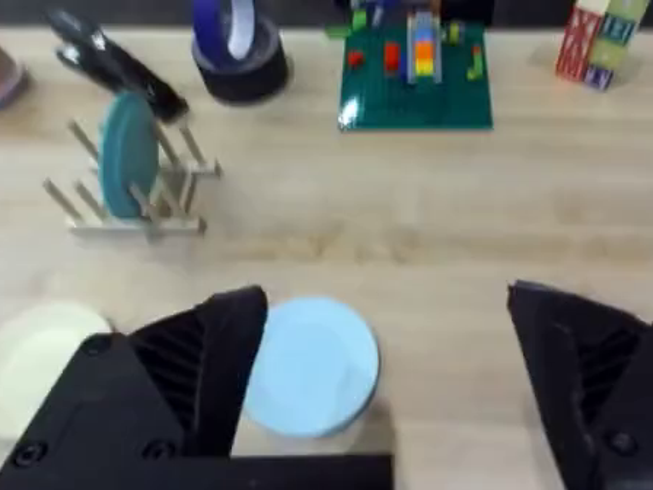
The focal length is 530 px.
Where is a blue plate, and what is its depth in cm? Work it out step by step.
Pixel: (130, 161)
Endpoints: (128, 92), (128, 218)
Size in the image = 218 - 92 = 126 px
Actual size ~ 10.2 cm
Depth = focal length * actual size / size in the image = 530 * 10.2 / 126 = 42.9 cm
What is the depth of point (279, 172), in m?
0.529
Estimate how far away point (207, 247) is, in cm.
49.0
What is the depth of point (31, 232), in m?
0.505
